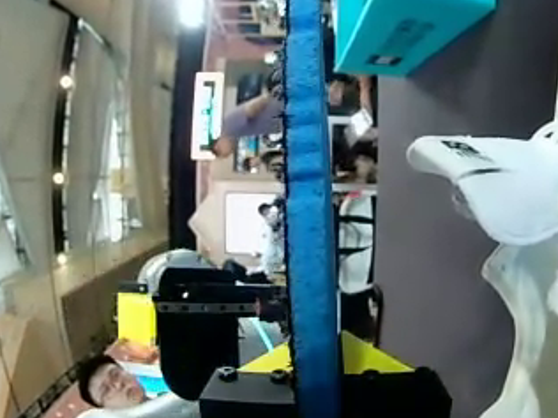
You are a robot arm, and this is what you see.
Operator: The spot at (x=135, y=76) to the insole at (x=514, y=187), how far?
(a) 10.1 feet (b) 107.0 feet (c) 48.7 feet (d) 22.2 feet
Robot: d
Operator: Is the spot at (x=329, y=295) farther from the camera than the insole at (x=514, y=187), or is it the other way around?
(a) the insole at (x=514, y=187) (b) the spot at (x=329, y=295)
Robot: a
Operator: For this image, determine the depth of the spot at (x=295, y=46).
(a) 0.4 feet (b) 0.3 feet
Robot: b
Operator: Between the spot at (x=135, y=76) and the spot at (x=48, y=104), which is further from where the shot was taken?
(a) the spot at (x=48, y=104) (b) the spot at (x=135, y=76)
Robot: b
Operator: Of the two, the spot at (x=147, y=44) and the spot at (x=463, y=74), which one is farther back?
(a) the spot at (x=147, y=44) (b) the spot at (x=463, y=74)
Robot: a
